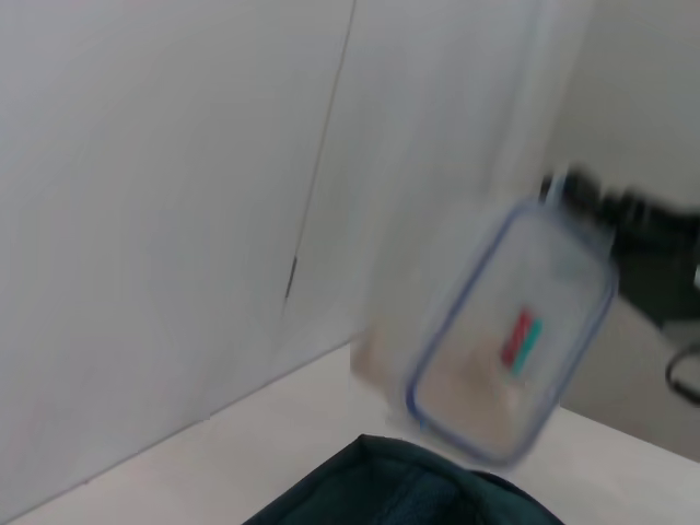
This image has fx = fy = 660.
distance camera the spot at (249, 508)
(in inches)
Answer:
19.9 inches.
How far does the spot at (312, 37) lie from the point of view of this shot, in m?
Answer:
0.535 metres.
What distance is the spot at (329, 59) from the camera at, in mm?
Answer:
570 millimetres.
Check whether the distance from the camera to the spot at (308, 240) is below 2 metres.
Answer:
Yes.
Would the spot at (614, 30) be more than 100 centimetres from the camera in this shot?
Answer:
Yes.
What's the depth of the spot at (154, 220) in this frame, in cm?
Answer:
44.4 centimetres.
